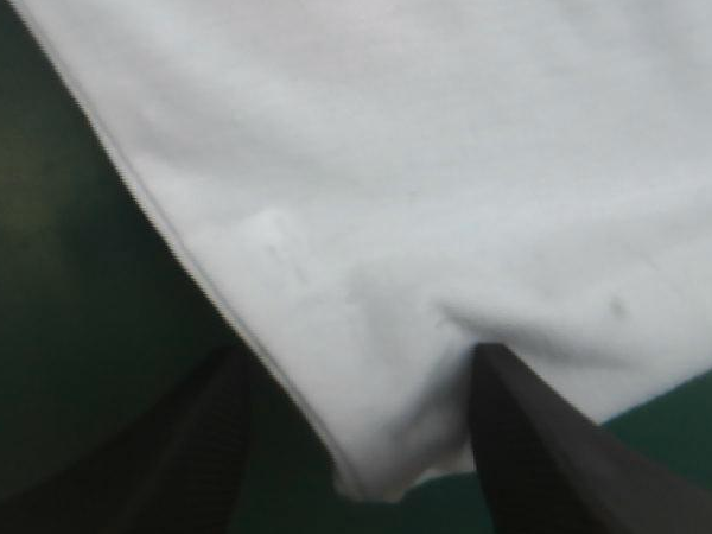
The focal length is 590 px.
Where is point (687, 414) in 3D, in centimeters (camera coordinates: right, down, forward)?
(8.4, 3.7, 15.2)

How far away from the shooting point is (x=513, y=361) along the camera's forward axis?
0.354 ft

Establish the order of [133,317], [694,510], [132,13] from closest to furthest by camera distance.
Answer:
[694,510] → [132,13] → [133,317]

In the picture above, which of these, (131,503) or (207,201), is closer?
(131,503)

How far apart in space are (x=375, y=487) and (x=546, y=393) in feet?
0.161

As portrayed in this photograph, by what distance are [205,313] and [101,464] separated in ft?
0.170

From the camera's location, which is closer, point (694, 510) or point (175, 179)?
point (694, 510)

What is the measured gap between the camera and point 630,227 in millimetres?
129

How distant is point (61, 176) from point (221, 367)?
0.158ft

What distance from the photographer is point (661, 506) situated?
6.7 cm

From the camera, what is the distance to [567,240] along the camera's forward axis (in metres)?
0.126

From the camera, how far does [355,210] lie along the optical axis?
4.59 inches

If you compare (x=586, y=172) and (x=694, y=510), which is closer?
(x=694, y=510)

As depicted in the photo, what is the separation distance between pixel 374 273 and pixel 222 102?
43 mm

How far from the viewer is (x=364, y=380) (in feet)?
0.392

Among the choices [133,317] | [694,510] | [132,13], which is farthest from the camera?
[133,317]

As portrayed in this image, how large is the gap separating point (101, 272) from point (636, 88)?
11.8cm

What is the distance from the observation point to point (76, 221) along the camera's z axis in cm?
11.6

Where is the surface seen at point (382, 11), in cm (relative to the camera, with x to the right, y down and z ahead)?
(0.5, -4.8, 10.8)

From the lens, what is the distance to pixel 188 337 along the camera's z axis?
5.05 inches

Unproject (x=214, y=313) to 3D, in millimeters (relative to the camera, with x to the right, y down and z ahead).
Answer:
(-30, 10, 127)

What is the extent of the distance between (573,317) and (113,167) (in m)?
0.098

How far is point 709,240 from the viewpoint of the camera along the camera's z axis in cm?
13.4
